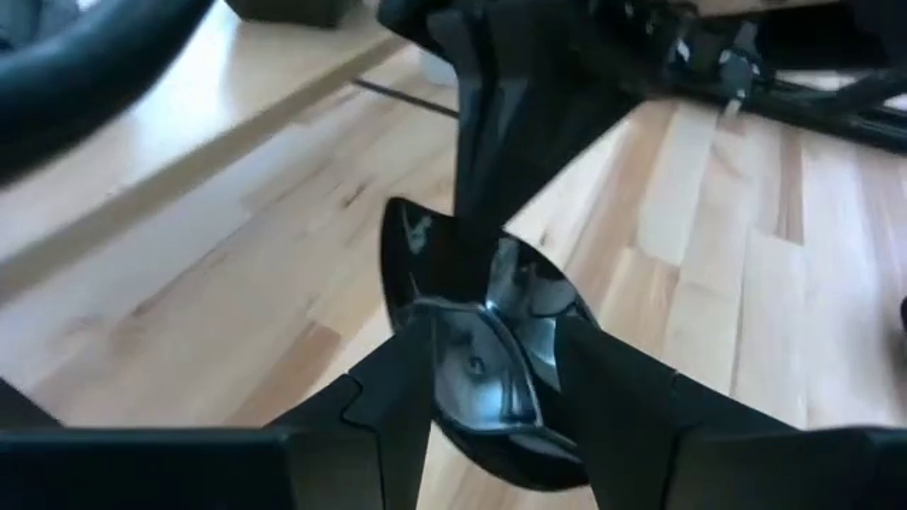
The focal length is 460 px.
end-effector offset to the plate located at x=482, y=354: Left by 0.3 cm, down by 1.7 cm, forward by 2.1 cm.
